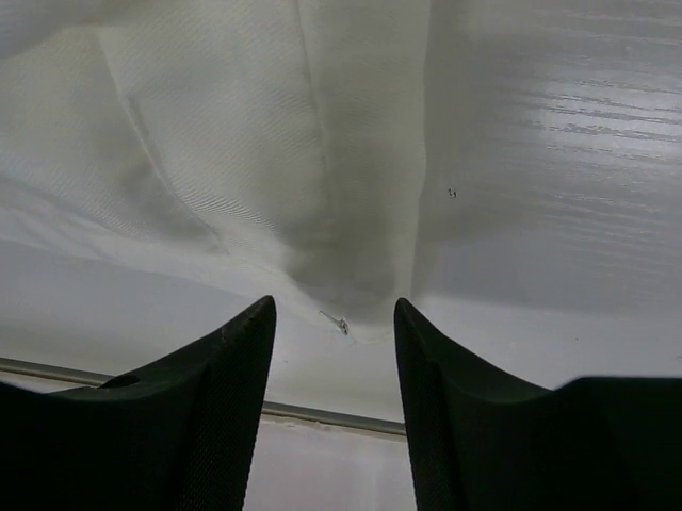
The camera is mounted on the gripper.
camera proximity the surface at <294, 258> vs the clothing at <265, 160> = clothing at <265, 160>
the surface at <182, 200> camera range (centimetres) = 16.3
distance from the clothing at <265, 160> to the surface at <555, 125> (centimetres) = 9.4
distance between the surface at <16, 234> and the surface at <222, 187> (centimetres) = 12.2
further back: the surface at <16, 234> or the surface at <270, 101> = surface at <16, 234>
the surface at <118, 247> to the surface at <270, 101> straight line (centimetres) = 11.2
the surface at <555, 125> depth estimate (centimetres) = 12.3
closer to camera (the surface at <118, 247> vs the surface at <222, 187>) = surface at <222, 187>
